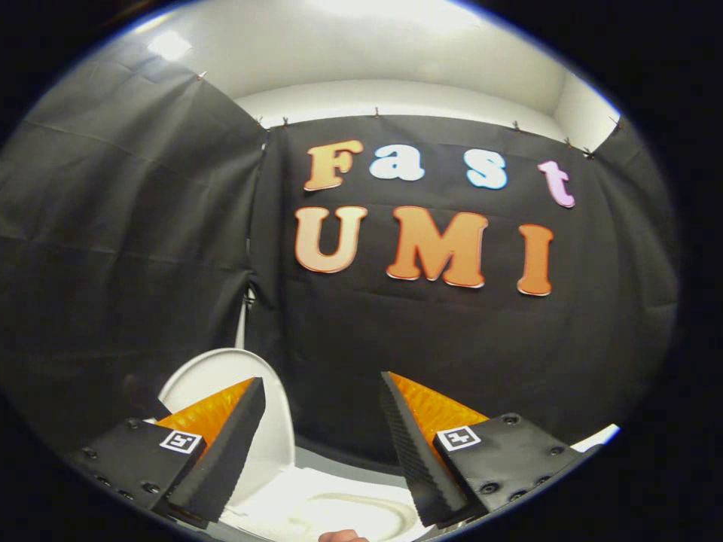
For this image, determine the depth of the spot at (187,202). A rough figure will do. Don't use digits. Eighty-two centimetres
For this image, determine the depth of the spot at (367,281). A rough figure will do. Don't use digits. One hundred four centimetres
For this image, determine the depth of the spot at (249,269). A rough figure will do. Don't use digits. One hundred twenty-five centimetres
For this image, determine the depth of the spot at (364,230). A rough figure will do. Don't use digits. One hundred eight centimetres
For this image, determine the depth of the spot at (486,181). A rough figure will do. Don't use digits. Ninety-five centimetres
